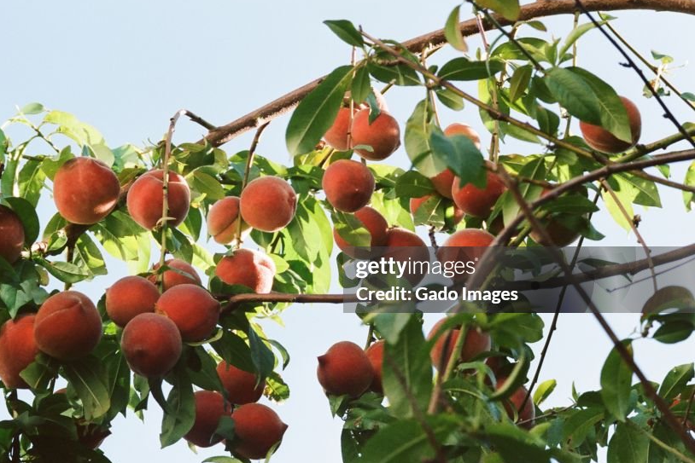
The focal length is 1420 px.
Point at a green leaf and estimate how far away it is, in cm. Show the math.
Position in the image: (406, 370)
Endpoints: (405, 315), (406, 417)
Size in pixels = sqrt((406 - 405)**2 + (417 - 315)**2) = 102 px
Actual size ~ 8.2 cm
Depth = focal length * actual size / size in pixels = 1420 * 8.2 / 102 = 114.2 cm
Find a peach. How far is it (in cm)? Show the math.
Position in the image: (14, 350)
Endpoints: (6, 387), (21, 315)
Size in pixels = sqrt((21 - 6)**2 + (387 - 315)**2) = 74 px
Actual size ~ 7.9 cm
Depth = focal length * actual size / size in pixels = 1420 * 7.9 / 74 = 151.6 cm
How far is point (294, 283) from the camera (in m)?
1.843
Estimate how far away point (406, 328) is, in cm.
112.7
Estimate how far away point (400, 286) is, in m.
1.563
